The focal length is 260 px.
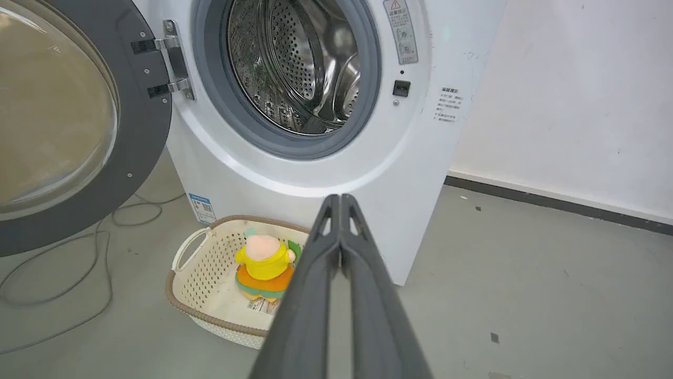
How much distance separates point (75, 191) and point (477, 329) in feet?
2.587

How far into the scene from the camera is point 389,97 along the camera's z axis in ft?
1.264

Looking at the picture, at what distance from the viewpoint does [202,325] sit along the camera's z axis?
48.9cm

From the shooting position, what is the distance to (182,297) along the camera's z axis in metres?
0.484

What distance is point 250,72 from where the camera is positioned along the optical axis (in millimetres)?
729

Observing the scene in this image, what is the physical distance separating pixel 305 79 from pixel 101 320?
31.59 inches

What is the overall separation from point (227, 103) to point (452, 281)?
26.38 inches

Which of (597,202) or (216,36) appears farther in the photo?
(597,202)

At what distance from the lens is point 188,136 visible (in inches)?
21.52

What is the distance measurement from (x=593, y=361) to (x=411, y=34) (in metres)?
0.747

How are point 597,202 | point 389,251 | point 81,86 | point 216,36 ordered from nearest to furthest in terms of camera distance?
point 81,86 → point 216,36 → point 389,251 → point 597,202

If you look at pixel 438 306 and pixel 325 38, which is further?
pixel 325 38

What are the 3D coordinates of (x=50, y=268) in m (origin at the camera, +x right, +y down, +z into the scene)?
(-0.755, 0.209, 0.635)

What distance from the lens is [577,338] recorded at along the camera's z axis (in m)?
0.549

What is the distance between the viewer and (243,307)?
57.7 cm

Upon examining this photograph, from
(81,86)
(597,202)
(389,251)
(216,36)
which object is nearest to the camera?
(81,86)

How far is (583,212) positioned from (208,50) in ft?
3.909

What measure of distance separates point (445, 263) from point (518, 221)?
341 millimetres

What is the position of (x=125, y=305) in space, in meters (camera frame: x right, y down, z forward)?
(-0.485, 0.269, 0.573)

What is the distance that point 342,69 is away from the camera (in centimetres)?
72.9

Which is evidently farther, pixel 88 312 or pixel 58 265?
pixel 58 265

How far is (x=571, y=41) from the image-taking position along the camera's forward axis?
24.28 inches

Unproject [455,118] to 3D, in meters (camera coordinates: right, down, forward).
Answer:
(0.165, -0.098, 0.353)
